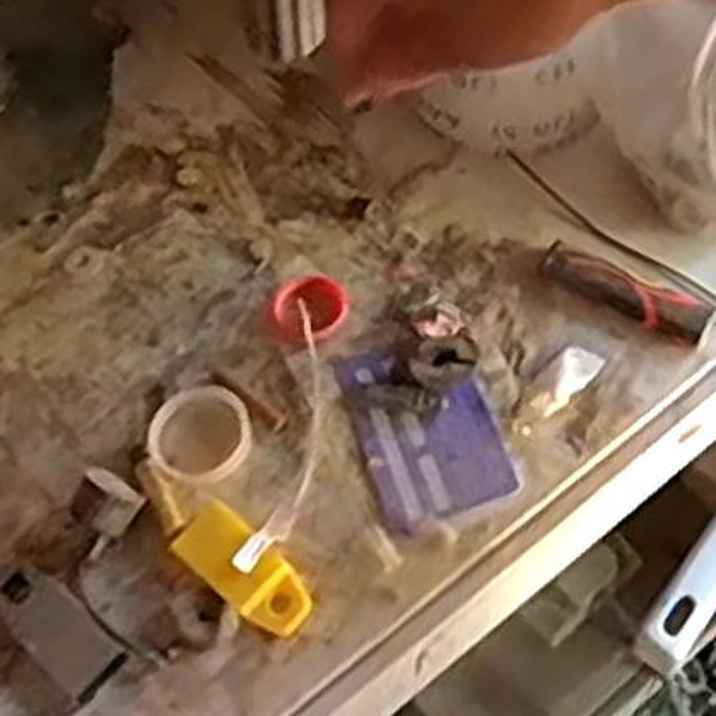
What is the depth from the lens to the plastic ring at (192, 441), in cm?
48.4
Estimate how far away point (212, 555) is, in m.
0.450
